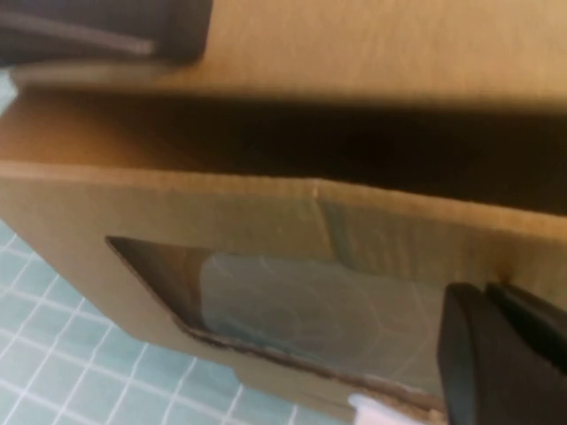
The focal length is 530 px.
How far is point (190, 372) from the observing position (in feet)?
1.364

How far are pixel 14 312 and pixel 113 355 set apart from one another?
13.2 cm

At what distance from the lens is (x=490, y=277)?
0.396ft

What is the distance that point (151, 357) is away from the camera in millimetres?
434

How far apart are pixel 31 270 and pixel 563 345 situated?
542 mm

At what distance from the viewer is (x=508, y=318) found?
0.095 metres

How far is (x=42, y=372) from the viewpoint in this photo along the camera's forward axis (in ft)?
1.493

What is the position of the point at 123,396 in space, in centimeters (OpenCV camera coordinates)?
(-11.8, 13.8, 41.8)

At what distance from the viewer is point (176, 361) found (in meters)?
0.425

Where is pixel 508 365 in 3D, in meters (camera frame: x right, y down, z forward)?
(0.030, 0.019, 0.070)

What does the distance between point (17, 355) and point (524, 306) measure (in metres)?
0.478

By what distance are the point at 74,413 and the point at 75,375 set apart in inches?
1.29

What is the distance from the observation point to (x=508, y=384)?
0.063m

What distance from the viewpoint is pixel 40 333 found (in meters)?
0.483

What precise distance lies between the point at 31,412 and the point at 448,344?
417 mm

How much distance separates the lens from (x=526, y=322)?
9.3 cm

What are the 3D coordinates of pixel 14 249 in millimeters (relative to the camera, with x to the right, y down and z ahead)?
(-276, 33, 570)
